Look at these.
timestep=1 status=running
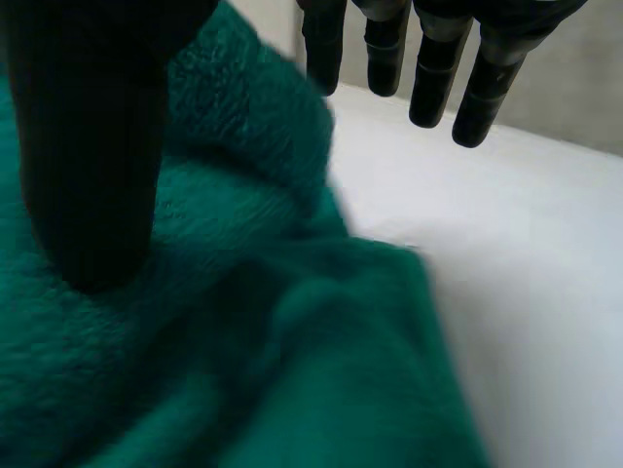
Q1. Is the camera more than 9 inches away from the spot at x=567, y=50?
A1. Yep.

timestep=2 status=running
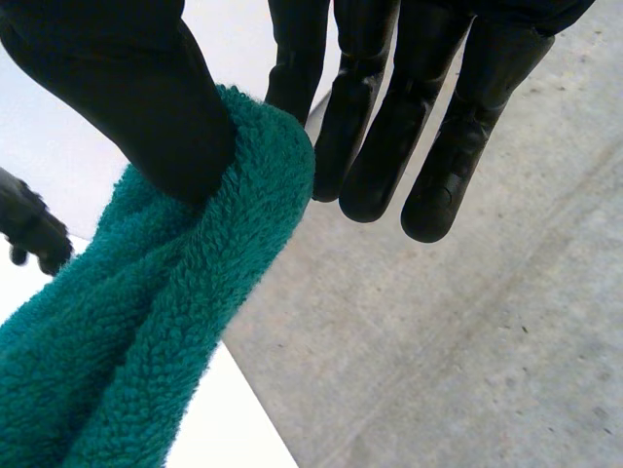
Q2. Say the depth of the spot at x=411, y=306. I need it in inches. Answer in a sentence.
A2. The camera sees the spot at x=411, y=306 at a depth of 26.2 inches.

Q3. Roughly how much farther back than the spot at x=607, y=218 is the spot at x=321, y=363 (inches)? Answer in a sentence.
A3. The camera's distance to the spot at x=321, y=363 is greater than its distance to the spot at x=607, y=218 by 5.8 inches.

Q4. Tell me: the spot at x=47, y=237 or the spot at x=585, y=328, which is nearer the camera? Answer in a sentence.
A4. Weighing the spot at x=47, y=237 against the spot at x=585, y=328 for camera distance, the nearer is the spot at x=47, y=237.

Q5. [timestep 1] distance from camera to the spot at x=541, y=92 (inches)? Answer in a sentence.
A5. The camera sees the spot at x=541, y=92 at a depth of 20.2 inches.

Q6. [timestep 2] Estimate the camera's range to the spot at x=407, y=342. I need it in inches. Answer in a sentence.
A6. Relative to the camera, the spot at x=407, y=342 sits at a depth of 25.4 inches.

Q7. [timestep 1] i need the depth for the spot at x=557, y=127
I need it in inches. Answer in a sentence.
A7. In camera coordinates, the spot at x=557, y=127 has a depth of 20.0 inches.

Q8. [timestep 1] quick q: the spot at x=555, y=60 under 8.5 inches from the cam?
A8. Nope.

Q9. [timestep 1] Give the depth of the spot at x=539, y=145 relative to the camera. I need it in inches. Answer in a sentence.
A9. Judging by eye, the spot at x=539, y=145 is 19.2 inches from the camera.

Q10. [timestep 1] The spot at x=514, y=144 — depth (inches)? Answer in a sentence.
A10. The spot at x=514, y=144 is at a depth of 19.1 inches.

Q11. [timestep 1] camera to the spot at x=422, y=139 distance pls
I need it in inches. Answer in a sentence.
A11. The spot at x=422, y=139 lies at roughly 18.5 inches from the camera.

